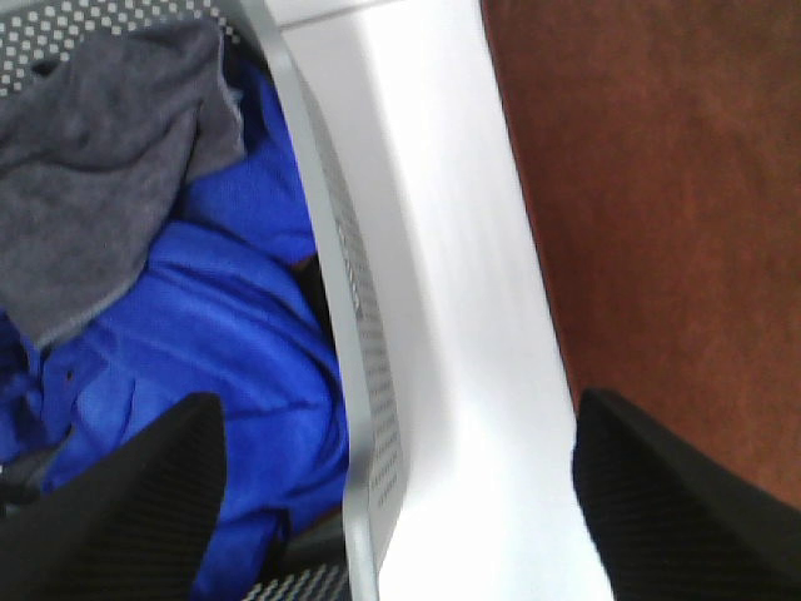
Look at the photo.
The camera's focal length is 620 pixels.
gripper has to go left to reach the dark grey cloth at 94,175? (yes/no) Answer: yes
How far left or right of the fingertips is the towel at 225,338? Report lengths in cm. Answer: In the left-right direction, the towel at 225,338 is displaced from the claw by 8.9 cm to the left.
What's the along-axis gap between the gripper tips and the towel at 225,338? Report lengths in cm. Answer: Along where the gripper points, the separation between its tips and the towel at 225,338 is 19.5 cm.
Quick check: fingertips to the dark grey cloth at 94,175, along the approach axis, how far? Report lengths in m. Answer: The gripper's remaining advance to be level with the dark grey cloth at 94,175 is 0.267 m.
